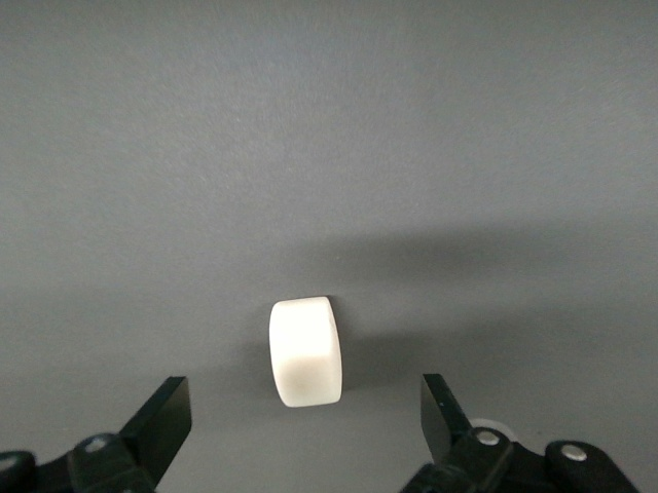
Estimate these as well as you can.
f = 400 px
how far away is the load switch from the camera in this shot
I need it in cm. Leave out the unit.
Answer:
no load switch in this image
Locate the small off-white rounded bun with one point.
Answer:
(306, 350)
Work out how far the point at (265, 48) is from the camera's viewpoint. I need it in cm. Leave out the unit.
Answer:
22.2
